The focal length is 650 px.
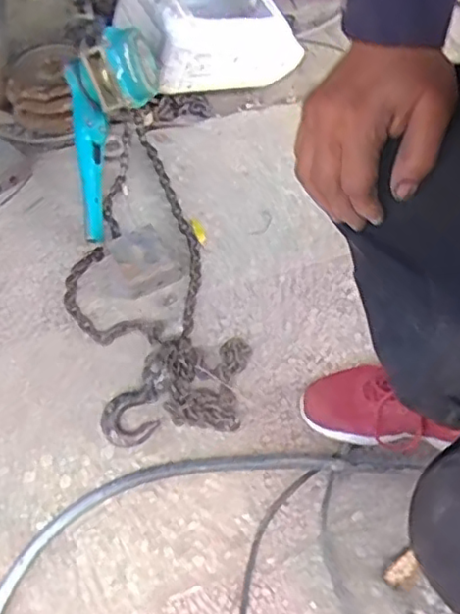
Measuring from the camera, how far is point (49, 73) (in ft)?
3.64

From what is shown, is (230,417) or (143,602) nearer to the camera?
(143,602)

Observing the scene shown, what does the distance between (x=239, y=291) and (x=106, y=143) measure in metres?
0.35

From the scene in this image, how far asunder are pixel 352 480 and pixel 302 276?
13.31 inches

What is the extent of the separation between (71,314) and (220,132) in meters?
0.49

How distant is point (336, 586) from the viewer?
791mm

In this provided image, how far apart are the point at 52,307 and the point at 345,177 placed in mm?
622

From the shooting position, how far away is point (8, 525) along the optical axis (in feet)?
2.65

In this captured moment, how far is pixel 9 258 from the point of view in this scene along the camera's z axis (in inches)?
40.99

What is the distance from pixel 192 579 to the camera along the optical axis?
789mm

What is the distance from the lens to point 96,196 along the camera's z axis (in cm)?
106.6

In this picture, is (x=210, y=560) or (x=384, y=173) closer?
(x=384, y=173)

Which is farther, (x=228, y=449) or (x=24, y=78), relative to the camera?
(x=24, y=78)

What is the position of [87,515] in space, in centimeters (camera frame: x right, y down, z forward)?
(-18.0, 26.3, 81.8)

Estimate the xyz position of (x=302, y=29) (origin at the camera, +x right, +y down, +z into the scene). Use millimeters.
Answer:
(168, -644, 1523)

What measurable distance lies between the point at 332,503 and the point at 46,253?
0.58 metres

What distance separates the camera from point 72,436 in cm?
87.5

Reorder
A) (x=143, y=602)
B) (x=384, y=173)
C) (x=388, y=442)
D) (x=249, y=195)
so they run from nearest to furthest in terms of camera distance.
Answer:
1. (x=384, y=173)
2. (x=143, y=602)
3. (x=388, y=442)
4. (x=249, y=195)

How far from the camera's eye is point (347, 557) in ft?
2.66

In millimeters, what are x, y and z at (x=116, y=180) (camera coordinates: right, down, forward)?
(-199, -221, 1130)

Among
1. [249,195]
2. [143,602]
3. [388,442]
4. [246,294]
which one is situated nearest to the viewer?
[143,602]

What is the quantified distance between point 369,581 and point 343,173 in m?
0.54

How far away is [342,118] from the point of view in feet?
1.57
